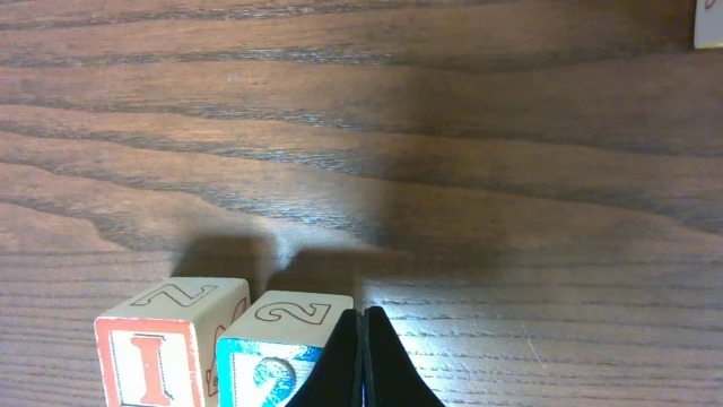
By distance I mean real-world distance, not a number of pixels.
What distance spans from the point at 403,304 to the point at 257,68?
0.277 ft

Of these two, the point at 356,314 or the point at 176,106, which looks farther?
the point at 176,106

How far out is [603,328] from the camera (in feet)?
0.341

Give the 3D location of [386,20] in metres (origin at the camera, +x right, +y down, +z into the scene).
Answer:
(0.008, -0.050, 0.101)

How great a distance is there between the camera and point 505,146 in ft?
0.331

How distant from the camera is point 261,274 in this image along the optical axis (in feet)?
0.393

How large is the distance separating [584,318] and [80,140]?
170 mm

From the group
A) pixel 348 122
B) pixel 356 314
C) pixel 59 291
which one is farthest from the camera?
pixel 59 291

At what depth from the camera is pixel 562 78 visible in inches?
3.78

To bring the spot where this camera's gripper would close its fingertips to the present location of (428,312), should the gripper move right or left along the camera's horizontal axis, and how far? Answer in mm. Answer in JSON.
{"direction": "right", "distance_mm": 22}

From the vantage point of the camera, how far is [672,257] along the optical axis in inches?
3.86

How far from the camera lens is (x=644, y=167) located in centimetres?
9.6

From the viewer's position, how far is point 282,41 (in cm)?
10.7

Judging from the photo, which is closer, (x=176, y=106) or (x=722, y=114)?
(x=722, y=114)

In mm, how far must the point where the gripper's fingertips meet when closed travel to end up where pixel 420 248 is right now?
32

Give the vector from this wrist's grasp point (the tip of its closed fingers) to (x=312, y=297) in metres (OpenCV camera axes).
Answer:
(-0.014, -0.005, 0.018)

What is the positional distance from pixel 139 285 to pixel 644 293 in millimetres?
159

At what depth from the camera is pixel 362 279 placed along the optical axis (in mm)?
114

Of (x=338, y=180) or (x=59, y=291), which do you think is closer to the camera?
(x=338, y=180)

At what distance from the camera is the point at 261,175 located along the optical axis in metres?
0.115

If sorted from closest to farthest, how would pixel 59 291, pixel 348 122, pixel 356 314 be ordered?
pixel 356 314, pixel 348 122, pixel 59 291

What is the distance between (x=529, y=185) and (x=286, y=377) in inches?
3.21

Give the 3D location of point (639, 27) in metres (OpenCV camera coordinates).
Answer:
(0.071, -0.044, 0.091)

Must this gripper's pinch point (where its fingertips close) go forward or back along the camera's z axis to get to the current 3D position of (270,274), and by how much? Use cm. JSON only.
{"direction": "forward", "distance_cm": 2.4}

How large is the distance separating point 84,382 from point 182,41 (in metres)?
0.133

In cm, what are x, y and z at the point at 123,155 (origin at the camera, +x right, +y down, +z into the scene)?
(-7.9, -1.6, 12.2)

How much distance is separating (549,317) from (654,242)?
34mm
